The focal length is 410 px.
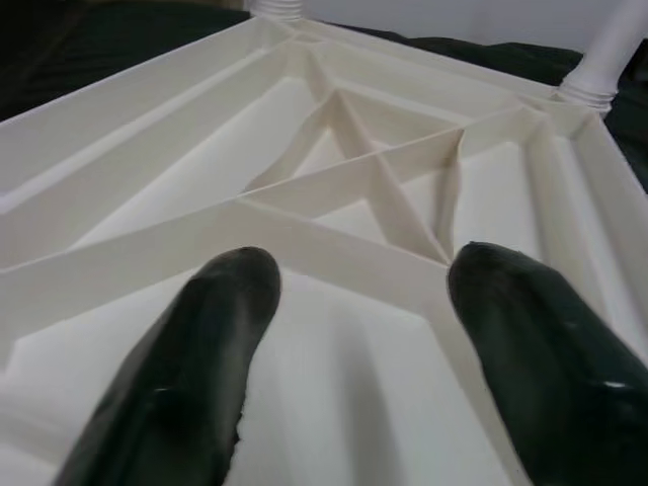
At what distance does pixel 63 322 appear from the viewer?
14.5 cm

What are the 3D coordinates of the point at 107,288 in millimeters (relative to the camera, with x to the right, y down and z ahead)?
(-83, 17, 153)

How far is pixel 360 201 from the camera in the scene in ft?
0.703

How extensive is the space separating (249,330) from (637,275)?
0.638 feet

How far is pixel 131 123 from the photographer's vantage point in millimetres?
227

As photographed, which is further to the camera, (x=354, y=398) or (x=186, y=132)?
(x=186, y=132)

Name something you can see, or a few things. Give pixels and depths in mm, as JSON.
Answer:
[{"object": "ribbed underside", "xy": [354, 173], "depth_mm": 209}]

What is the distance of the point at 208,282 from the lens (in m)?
0.076

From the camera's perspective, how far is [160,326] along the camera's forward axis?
6.5 cm

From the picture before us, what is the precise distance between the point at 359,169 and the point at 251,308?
0.144 meters

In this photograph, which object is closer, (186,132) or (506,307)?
(506,307)

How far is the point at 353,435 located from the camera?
127 millimetres

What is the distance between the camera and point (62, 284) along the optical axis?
145 millimetres

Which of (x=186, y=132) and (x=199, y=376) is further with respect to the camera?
(x=186, y=132)

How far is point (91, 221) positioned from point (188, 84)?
0.126m

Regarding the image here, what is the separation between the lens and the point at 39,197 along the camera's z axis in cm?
16.8

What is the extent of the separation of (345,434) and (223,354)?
78mm

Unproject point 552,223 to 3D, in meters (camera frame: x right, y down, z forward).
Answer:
(0.124, -0.011, 0.221)
